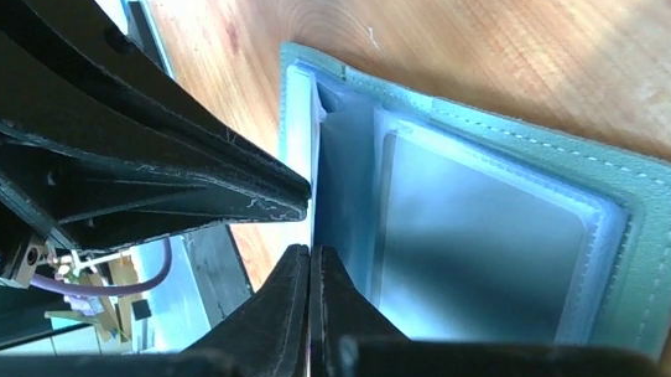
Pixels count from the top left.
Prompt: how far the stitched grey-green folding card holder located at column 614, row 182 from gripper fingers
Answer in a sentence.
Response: The separation between the fingertips and the stitched grey-green folding card holder located at column 614, row 182 measures 8.5cm.

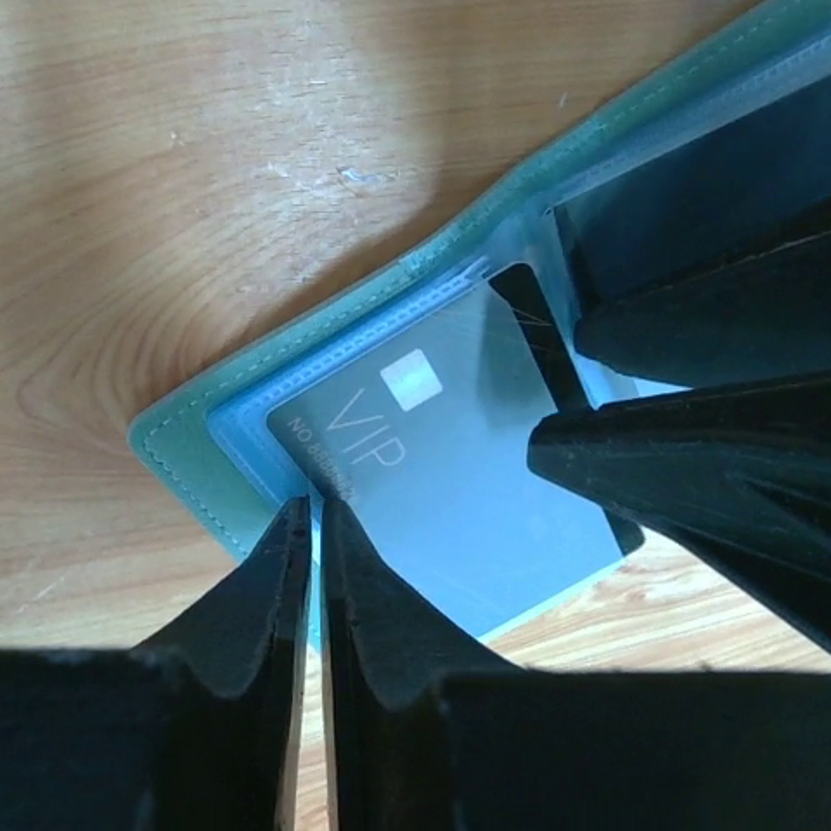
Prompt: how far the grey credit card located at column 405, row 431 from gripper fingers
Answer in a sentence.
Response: The separation between the fingertips and the grey credit card located at column 405, row 431 measures 2.5cm.

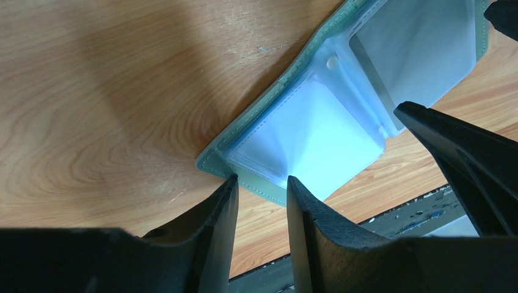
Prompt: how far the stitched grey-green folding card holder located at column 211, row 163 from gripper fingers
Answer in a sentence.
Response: The separation between the fingertips and the stitched grey-green folding card holder located at column 211, row 163 measures 3.1cm.

